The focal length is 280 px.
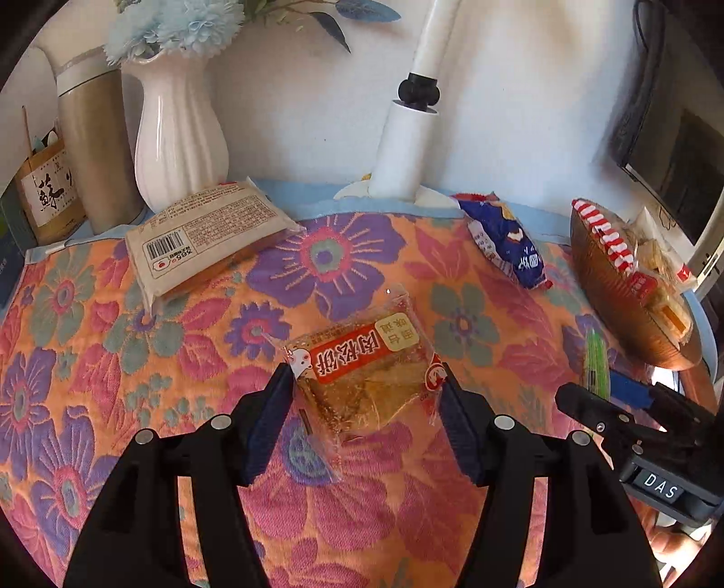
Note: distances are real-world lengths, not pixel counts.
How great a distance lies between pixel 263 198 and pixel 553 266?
303 millimetres

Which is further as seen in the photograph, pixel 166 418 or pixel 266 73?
pixel 266 73

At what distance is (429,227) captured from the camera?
0.224 m

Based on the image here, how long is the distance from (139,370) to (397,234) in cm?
20.5

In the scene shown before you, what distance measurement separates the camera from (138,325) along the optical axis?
139 millimetres

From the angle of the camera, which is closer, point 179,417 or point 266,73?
point 179,417

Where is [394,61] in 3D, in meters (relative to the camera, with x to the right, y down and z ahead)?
(0.033, -0.249, 0.210)

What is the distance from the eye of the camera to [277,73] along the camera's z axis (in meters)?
0.203

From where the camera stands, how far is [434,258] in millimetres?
206

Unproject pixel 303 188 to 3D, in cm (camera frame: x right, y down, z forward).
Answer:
(-6.6, -12.6, 29.3)

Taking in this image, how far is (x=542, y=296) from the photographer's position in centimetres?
22.5

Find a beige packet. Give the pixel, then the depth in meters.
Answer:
(204, 235), 0.165 meters

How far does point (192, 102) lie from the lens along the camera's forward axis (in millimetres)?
146

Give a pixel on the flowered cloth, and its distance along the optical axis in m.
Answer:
(136, 344), 0.132 m

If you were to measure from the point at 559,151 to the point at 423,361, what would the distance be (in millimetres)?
399

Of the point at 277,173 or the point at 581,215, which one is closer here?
the point at 581,215

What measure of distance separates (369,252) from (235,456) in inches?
6.33

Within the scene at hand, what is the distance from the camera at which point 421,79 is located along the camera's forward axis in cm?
18.0

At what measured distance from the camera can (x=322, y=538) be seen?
0.094m

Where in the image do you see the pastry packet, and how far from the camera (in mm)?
(362, 367), 112 mm
